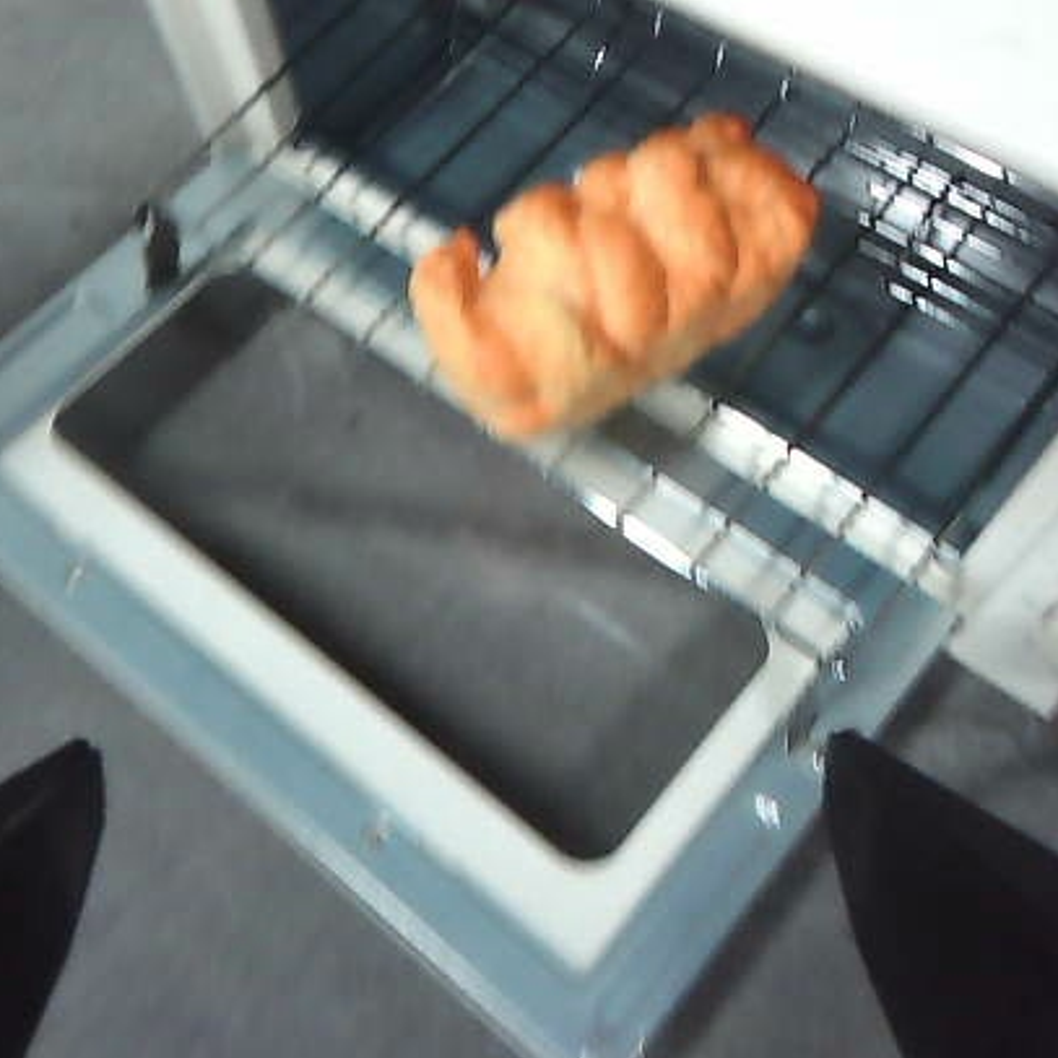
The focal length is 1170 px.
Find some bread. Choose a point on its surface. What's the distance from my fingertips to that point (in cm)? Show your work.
Where the fingertips would meet: at (469, 774), depth ≈ 12.3 cm
Bread: at (632, 269), depth ≈ 28.5 cm
Ahead = object depth - fingertip depth = 28.5 - 12.3 = 16.2 cm
Right of the fingertips ≈ 4.1 cm
Down from the fingertips ≈ -8.4 cm
Distance = sqrt(ahead^2 + right^2 + down^2) = sqrt(16.2^2 + 4.1^2 + (-8.4)^2) = 18.7 cm
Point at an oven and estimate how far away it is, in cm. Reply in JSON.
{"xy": [529, 684], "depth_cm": 36.8}
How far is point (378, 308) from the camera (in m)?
0.413
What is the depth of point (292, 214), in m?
0.426
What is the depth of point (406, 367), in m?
0.404
